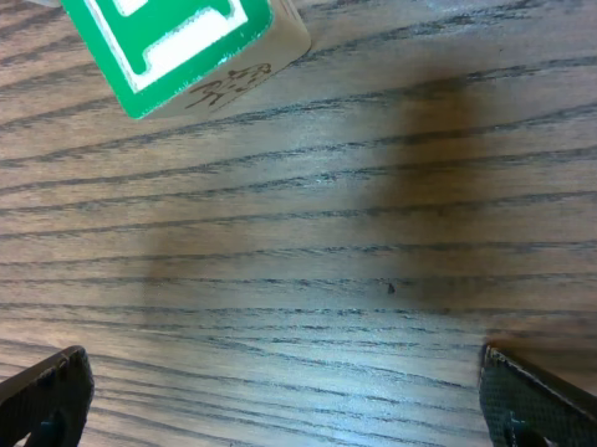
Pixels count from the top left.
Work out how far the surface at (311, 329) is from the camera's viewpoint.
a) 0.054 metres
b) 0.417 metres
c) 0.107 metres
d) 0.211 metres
c)
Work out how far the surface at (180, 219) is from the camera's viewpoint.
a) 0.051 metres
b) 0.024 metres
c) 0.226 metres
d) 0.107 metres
d)
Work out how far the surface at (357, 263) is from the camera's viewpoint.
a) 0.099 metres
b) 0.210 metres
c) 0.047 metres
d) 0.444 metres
a)
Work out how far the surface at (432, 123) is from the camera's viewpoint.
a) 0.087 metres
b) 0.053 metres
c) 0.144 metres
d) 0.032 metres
a)
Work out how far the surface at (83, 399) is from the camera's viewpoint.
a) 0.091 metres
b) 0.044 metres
a)
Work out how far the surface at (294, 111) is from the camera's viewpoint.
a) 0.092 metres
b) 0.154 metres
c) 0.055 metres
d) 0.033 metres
a)
